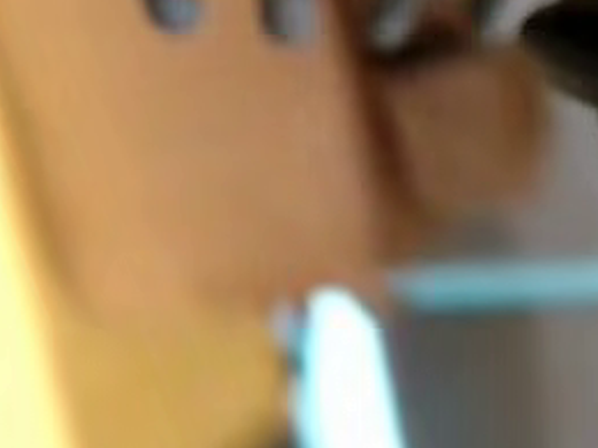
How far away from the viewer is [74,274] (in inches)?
21.64

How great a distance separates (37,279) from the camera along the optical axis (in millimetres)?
542

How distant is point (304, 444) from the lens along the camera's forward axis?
2.889 ft

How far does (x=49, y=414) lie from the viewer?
54.6 centimetres

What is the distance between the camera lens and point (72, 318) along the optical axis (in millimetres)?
567

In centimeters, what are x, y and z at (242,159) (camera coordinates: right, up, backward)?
(-3.5, 4.2, -45.1)

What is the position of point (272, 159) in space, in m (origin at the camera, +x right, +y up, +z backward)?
(-0.016, 0.042, -0.442)

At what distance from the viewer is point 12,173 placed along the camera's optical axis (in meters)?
0.525

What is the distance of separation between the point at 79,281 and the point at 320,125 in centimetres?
24.7

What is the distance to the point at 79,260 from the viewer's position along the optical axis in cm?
54.3

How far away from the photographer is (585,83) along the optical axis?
63mm

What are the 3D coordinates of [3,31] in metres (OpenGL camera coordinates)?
(-0.215, 0.142, -0.507)

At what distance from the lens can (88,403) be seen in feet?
1.903
